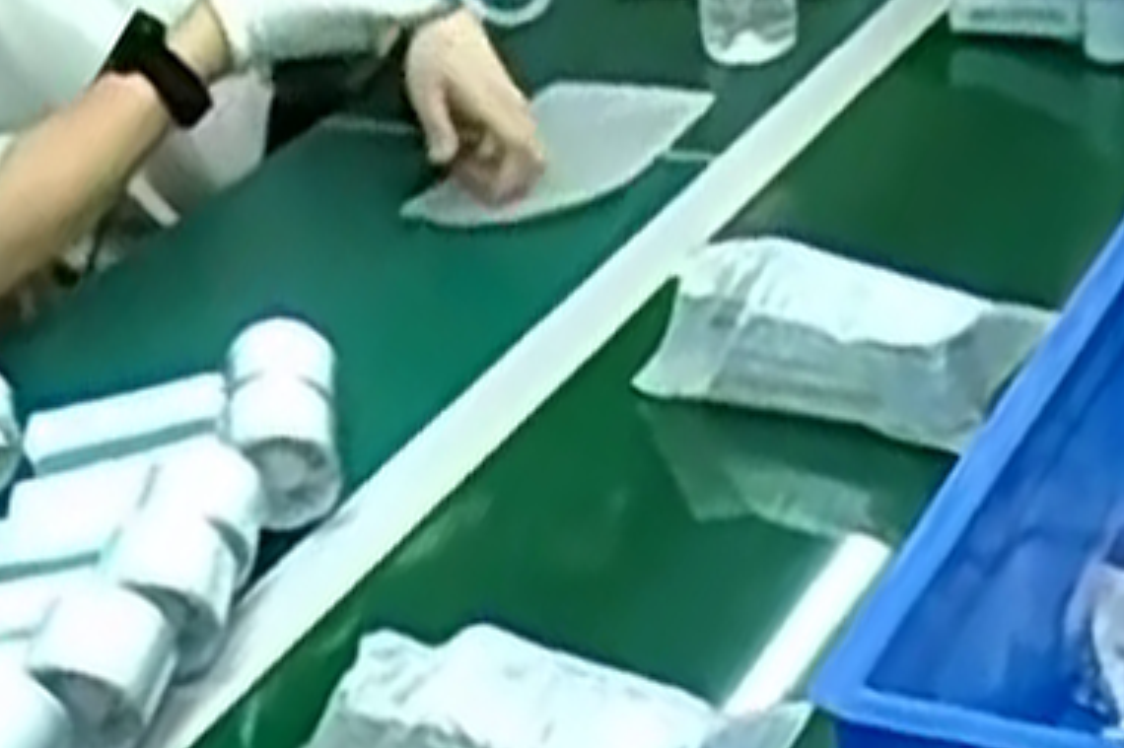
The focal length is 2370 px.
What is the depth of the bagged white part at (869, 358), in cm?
120.5
